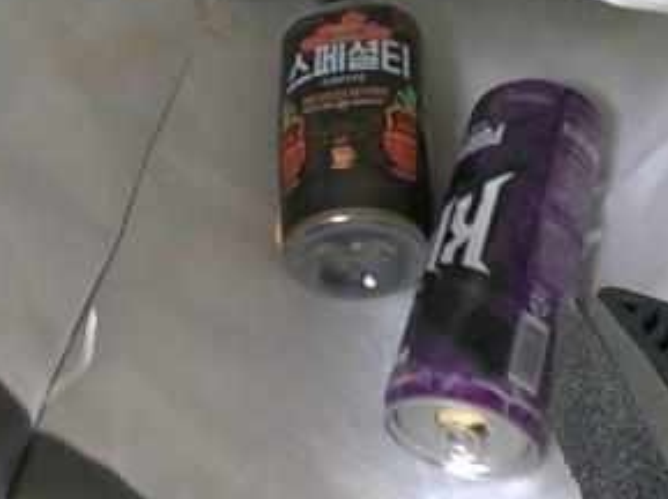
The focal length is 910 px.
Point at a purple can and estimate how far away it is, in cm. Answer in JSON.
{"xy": [472, 375], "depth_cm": 29.2}
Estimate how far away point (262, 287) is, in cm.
35.5
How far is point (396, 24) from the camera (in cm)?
39.9
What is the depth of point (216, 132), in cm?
40.5
